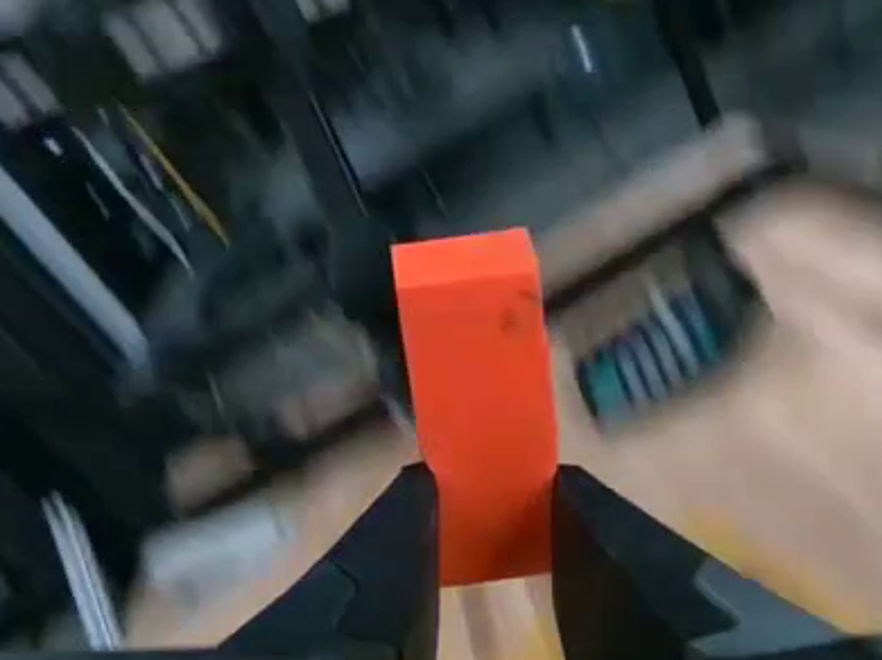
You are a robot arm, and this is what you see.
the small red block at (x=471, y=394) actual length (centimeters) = 5.1
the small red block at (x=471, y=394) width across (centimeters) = 2.0
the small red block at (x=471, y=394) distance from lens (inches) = 4.1
